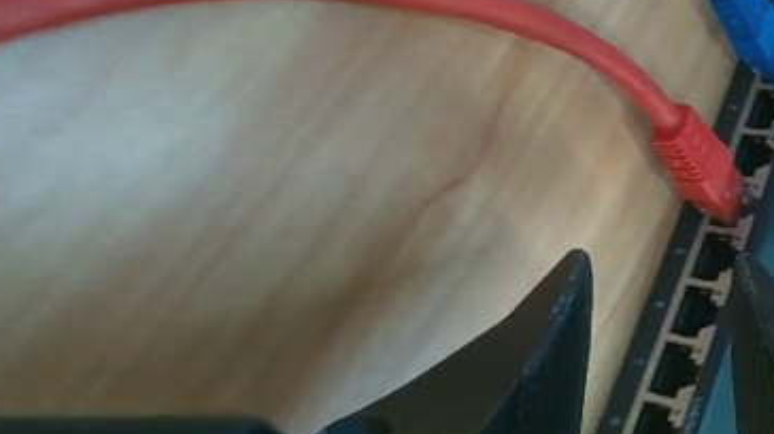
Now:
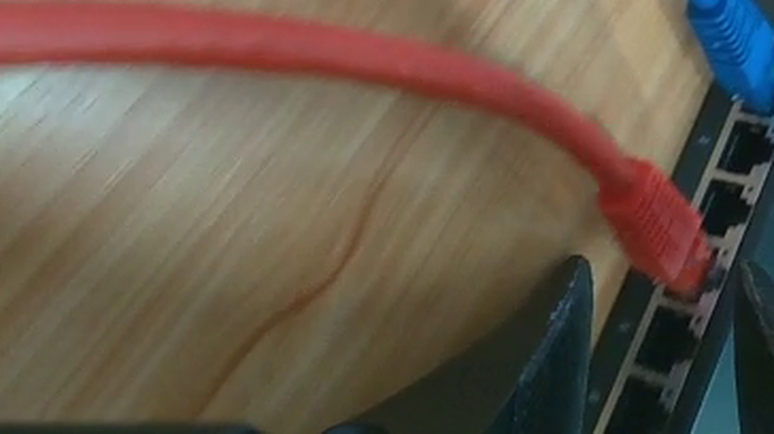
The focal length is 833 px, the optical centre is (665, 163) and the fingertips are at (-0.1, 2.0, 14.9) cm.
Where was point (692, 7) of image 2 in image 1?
out of view
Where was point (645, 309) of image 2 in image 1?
[695, 236]
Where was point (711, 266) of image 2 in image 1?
[745, 196]
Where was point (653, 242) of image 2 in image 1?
[698, 170]
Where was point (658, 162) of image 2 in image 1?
[698, 111]
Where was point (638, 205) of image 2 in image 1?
[684, 140]
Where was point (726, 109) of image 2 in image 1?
[749, 81]
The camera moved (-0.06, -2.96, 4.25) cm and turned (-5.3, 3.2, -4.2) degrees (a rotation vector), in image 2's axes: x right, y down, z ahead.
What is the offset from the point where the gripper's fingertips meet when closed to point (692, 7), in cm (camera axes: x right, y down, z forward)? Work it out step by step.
Same point in image 1: out of view, so can't triangulate
Depth by eye ≈ 15.3 cm
Right of the camera = (x - centre x) × depth / focal length = (692 - 665) × 15.3 / 833 = 0.5 cm
Down from the camera = (y - centre y) × depth / focal length = (7 - 163) × 15.3 / 833 = -2.9 cm
From the fingertips = (right, down, depth) - fingertips = (0.5, -2.9, 15.3) - (-0.1, 2.0, 14.9) = (0.6, -4.9, 0.4) cm
Is that point where the fingertips would close? no
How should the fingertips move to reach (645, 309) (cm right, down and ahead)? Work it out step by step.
Same point in image 1: (695, 236)
Lens distortion: small
With the camera's turn undone = (695, 236) rotated by (5.3, -3.2, 4.2) degrees = (646, 159)
Parallax in y = 159 - 309 = -150 px
Pixels from centre = 159 - 163 = -4 px
Depth = (focal length × move down - pixels from centre × move ahead) / parallax = (833 × (-2.96) - (-4) × 4.25) / (-150) = (-2465.68 - (-17)) / (-150) = -2448.68 / (-150) = 16.3 cm
Right of the camera = (x - centre x) × depth / focal length = (645 - 665) × 16.3 / 833 = -0.4 cm
Down from the camera = (y - centre y) × depth / focal length = (309 - 163) × 16.3 / 833 = 2.9 cm
From the fingertips = (right, down, depth) - fingertips = (-0.4, 2.9, 16.3) - (-0.1, 2.0, 14.9) = (-0.3, 0.9, 1.4) cm
Is that point where the fingertips would close? maybe
